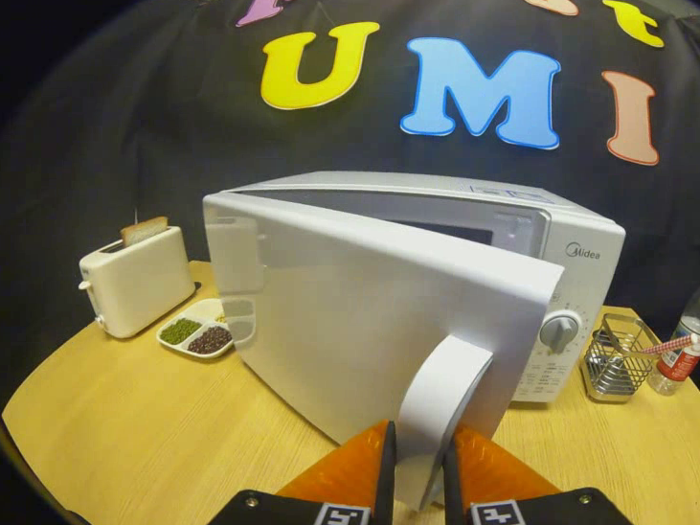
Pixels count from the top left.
Measure pixel (403, 67) to the curved handle at pixel (442, 403), straight line. I need it in millimeters. -> 736 millimetres
depth of the microwave at pixel (562, 231)
I need it in millimeters. -> 185 millimetres
What distance separates the microwave at pixel (562, 231) from the glossy sectioned dish at pixel (198, 331) in millimeters? -> 499 millimetres
